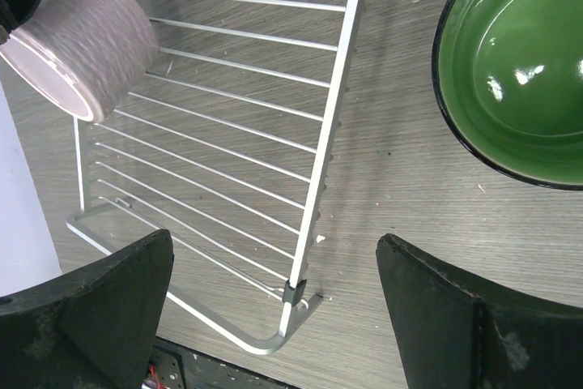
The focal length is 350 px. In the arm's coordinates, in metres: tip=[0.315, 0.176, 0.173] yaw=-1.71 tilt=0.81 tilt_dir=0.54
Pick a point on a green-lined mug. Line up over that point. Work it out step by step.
Green-lined mug: pixel (531, 54)
Spot straight below the gripper: (389, 175)
Error right in the picture ≈ 0.082 m
Error up in the picture ≈ 0.084 m
Picture right, in the arm's axes = (cos(yaw), sin(yaw)) = (cos(-1.71), sin(-1.71)) = (-0.139, -0.990)
Picture up, in the arm's axes = (-sin(yaw), cos(yaw)) = (0.990, -0.139)
Move = error right * picture right + error up * picture up = 0.082 * (-0.139, -0.990) + 0.084 * (0.990, -0.139) = (0.072, -0.093) m
Goal = tip + move = (0.315, 0.176) + (0.072, -0.093) = (0.387, 0.083) m
Length of the move = sqrt(0.072^2 + (-0.093)^2) = 0.118 m
Lined up to begin with (within 0.02 m)? 0.118 >= 0.02, so no
